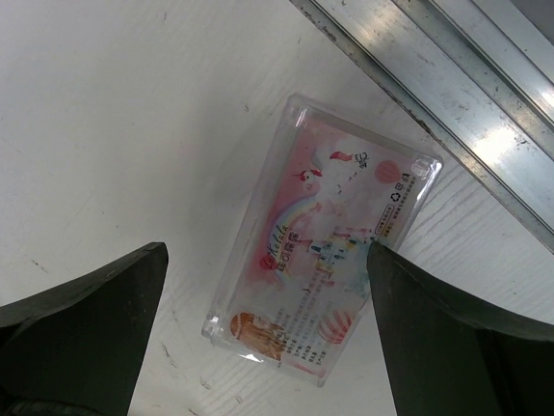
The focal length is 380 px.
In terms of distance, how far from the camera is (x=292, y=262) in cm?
15.8

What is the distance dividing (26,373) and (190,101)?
0.376 ft

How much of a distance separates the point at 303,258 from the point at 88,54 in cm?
12.2

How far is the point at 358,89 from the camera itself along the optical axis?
0.145 meters

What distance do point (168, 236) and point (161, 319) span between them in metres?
0.046

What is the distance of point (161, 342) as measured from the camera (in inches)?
7.67

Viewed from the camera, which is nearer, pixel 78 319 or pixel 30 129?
pixel 78 319

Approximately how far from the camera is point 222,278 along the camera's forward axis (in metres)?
0.179

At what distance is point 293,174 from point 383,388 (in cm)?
11.7

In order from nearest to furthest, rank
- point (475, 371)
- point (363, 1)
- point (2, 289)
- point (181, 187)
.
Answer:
point (475, 371), point (363, 1), point (181, 187), point (2, 289)

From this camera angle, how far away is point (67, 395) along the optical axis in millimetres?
82

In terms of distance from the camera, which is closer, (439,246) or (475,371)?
(475,371)

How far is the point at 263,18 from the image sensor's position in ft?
0.468

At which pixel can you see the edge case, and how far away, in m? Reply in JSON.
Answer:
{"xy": [327, 235], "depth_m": 0.152}

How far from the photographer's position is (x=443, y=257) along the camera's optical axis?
160 millimetres

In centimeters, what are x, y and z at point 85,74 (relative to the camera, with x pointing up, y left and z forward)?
(5.6, 8.0, 15.9)

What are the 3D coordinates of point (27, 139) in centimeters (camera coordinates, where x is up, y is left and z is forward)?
(3.1, 11.3, 17.1)

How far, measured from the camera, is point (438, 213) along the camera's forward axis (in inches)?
6.09
